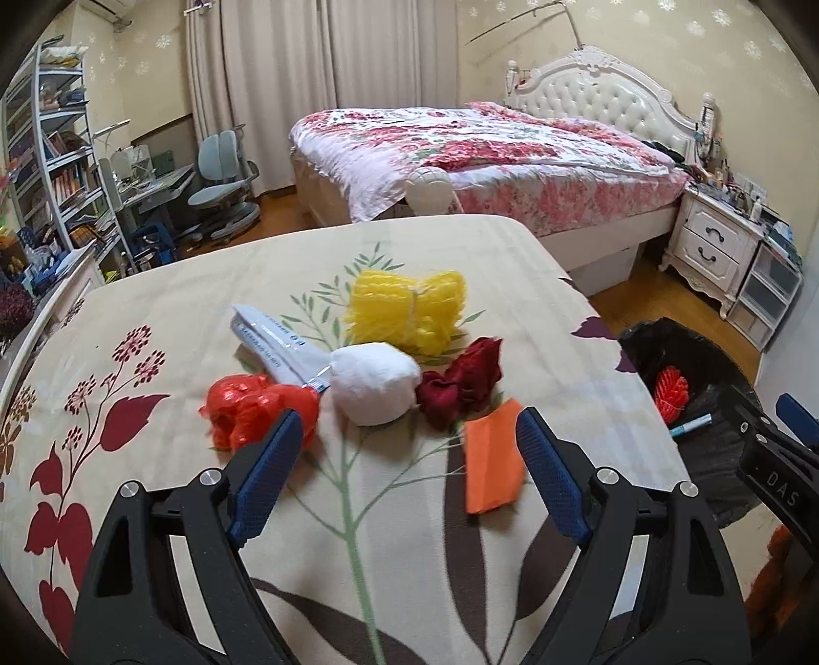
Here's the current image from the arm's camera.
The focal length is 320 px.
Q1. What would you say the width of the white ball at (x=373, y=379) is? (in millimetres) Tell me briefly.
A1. A grasp on the white ball at (x=373, y=379) requires a jaw opening of about 46 mm.

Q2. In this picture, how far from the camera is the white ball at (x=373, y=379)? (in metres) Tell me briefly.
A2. The white ball at (x=373, y=379) appears at a camera distance of 0.147 m.

